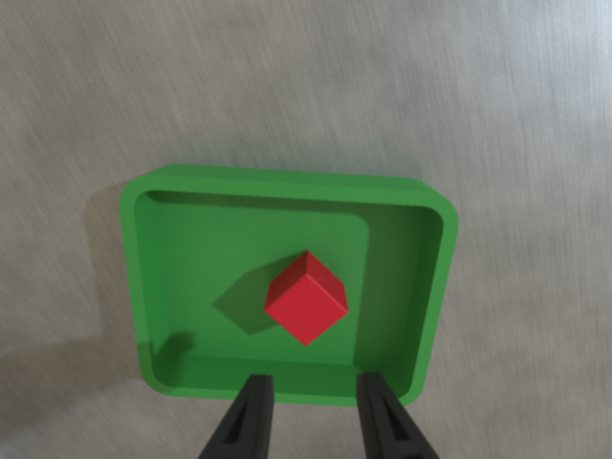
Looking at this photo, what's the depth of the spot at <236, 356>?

approx. 7.4 inches

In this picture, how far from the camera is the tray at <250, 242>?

approx. 6.5 inches

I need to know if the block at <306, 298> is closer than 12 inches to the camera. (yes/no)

yes

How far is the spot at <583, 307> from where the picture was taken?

approx. 7.0 inches

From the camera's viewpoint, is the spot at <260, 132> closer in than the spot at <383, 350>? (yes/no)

yes

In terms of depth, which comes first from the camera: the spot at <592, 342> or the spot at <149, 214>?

the spot at <149, 214>

